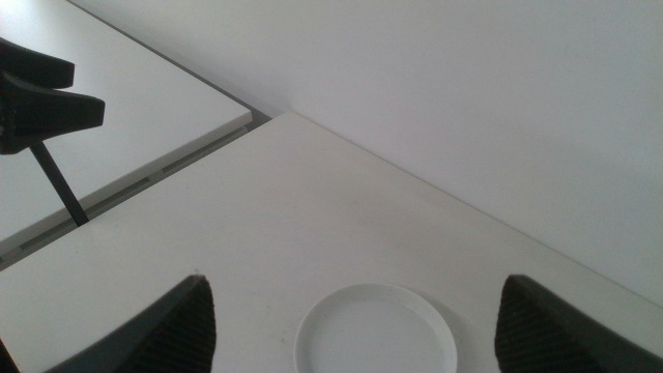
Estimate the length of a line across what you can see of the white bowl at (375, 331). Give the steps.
Actual size ≈ 17.9 cm
Edge pixels: (299, 328), (449, 328)
Size in pixels = 449 - 299 = 150 px
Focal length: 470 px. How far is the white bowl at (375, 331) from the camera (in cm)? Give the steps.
Depth = focal length × actual size / size in pixels = 470 × 17.9 / 150 = 56.1 cm
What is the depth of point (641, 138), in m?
0.501
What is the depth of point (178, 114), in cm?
94.7
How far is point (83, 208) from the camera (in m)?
0.772
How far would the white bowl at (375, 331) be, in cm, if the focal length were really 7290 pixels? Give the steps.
Depth = focal length × actual size / size in pixels = 7290 × 17.9 / 150 = 869.9 cm
